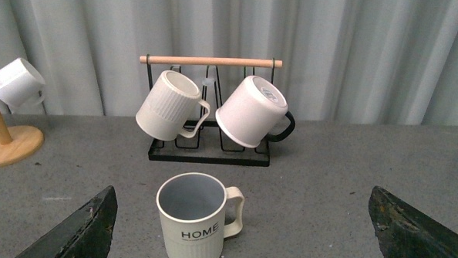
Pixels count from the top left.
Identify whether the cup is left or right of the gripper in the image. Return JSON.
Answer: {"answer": "left"}
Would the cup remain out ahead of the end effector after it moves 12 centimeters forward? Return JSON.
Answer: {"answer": true}
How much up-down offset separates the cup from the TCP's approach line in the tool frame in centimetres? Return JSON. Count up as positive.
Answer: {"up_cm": -18.8}
